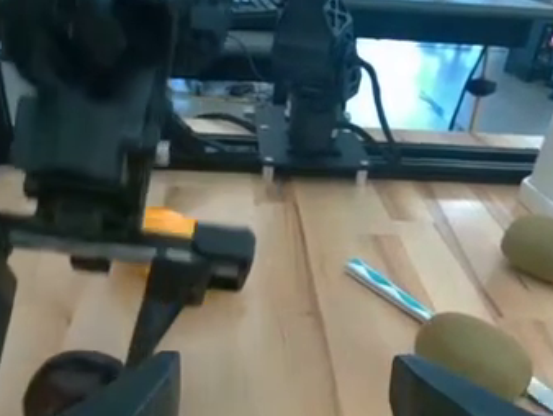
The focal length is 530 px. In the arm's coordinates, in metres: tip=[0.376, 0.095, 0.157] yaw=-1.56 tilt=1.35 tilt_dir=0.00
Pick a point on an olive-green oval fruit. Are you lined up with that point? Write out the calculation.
Olive-green oval fruit: pixel (458, 341)
Spot straight below the gripper: below the image
Gap right in the image ≈ 0.124 m
Gap up in the image ≈ 0.167 m
Image right, in the arm's axes = (cos(yaw), sin(yaw)) = (cos(-1.56), sin(-1.56)) = (0.011, -1.000)
Image up, in the arm's axes = (-sin(yaw), cos(yaw)) = (1.000, 0.011)
Move = gap right · image right + gap up · image up = 0.124 · (0.011, -1.000) + 0.167 · (1.000, 0.011) = (0.168, -0.122) m
Goal = tip + move = (0.376, 0.095) + (0.168, -0.122) = (0.544, -0.027) m
Length of the move = √(0.168² + (-0.122)²) = 0.208 m
Lined up (within 0.02 m)? 0.208 ≥ 0.02, so no
